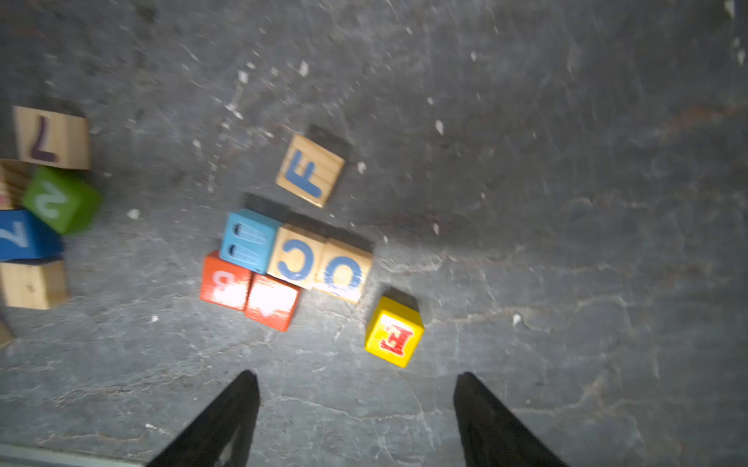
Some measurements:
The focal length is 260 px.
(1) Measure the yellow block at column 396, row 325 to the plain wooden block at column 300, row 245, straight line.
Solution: 2.9 inches
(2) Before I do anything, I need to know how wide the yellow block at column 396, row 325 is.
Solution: 1.3 inches, roughly.
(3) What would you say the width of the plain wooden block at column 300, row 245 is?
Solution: About 1.2 inches.
